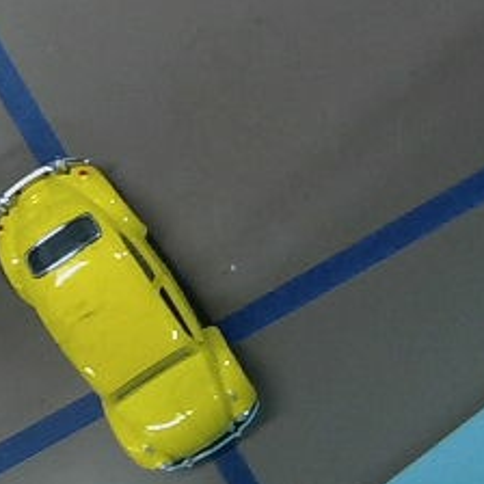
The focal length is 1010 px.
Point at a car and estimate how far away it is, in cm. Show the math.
Pixel: (76, 253)
Edges: (25, 178), (214, 452)
Size in pixels = √((214 - 25)² + (452 - 178)²) = 333 px
Actual size ≈ 11.2 cm
Distance from the camera = focal length × actual size / size in pixels = 1010 × 11.2 / 333 = 34.0 cm
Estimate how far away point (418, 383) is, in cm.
34.5
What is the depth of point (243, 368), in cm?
34.9
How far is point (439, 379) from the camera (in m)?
0.344
